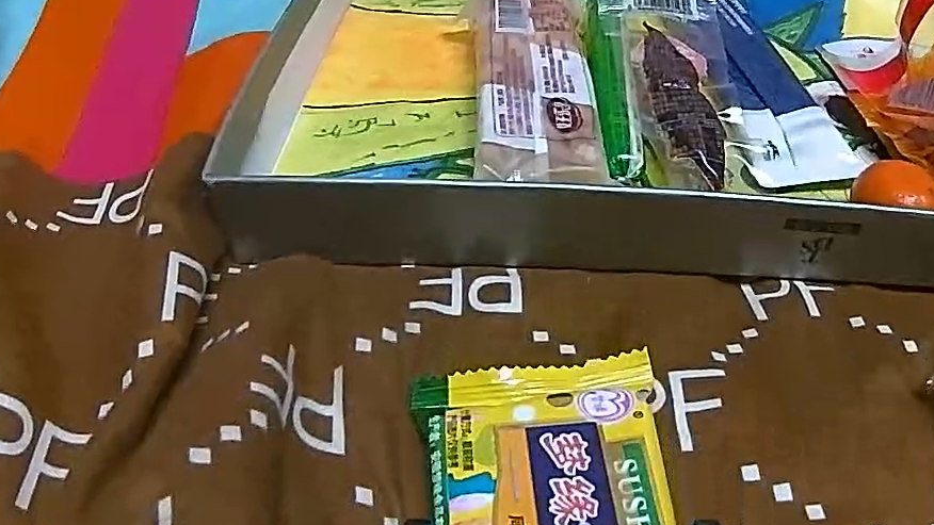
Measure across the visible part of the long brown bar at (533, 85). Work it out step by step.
Actual span ≈ 3.9 cm
Edges: (477, 87), (593, 84)
Span in the image = √((593 - 477)² + (87 - 84)²) = 116 px
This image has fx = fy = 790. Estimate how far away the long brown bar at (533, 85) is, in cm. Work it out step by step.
Depth = focal length · actual span / span in the image = 790 · 3.9 / 116 = 26.6 cm
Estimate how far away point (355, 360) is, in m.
0.190
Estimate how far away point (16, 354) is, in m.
0.160
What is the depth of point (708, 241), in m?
0.227
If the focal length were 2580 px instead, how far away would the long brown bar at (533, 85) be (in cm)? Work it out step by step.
Depth = focal length · actual span / span in the image = 2580 · 3.9 / 116 = 86.7 cm
